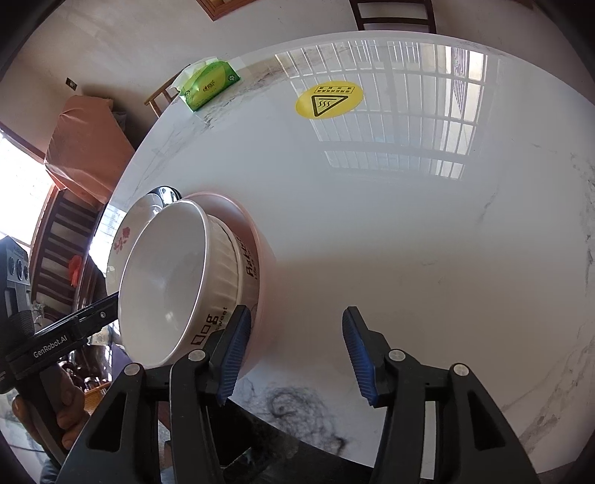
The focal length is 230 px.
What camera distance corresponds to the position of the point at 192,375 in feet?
0.214

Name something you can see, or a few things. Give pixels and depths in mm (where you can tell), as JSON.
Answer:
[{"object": "white bowl", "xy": [164, 290], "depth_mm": 160}, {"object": "pink bowl", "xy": [264, 268]}]

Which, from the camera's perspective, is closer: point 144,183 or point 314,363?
point 314,363

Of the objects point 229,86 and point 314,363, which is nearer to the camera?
point 314,363

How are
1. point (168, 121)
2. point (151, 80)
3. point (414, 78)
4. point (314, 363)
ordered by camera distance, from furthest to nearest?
point (151, 80) > point (168, 121) > point (414, 78) > point (314, 363)

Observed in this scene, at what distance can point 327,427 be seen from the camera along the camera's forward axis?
137 mm

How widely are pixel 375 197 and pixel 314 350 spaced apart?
134mm

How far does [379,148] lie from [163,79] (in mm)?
1738

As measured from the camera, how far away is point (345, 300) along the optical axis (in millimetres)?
167

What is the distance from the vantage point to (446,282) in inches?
5.51

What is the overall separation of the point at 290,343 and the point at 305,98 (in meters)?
0.301

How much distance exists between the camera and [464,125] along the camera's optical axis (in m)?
0.167

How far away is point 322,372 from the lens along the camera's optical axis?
0.508ft

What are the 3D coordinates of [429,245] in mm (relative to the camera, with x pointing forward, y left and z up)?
(153, -102, 6)

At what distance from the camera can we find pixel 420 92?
0.200m

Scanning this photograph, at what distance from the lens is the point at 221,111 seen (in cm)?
34.8

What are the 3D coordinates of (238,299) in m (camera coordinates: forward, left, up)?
(0.120, 0.031, -0.025)

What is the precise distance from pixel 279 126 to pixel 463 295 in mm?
274
